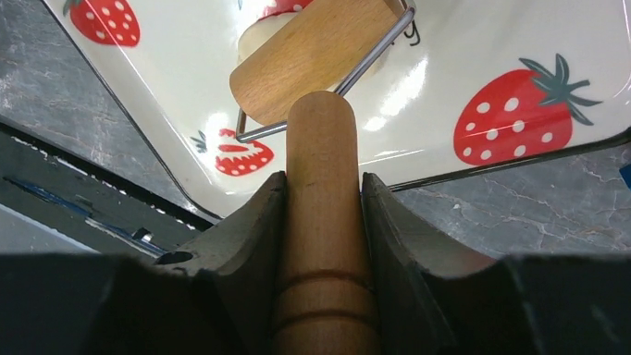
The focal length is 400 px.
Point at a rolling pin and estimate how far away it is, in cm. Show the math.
Position in the image: (314, 50)
Edge pixels: (291, 20), (342, 78)
Apparent span = √((342 − 291)² + (78 − 20)²) = 77 px
True span ≈ 3.8 cm
Depth = focal length × true span ÷ apparent span = 400 × 3.8 ÷ 77 = 19.7 cm
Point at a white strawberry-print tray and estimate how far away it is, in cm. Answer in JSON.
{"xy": [535, 68], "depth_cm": 23.6}
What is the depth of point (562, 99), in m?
0.242
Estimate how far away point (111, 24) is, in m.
0.289
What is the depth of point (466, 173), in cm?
28.5
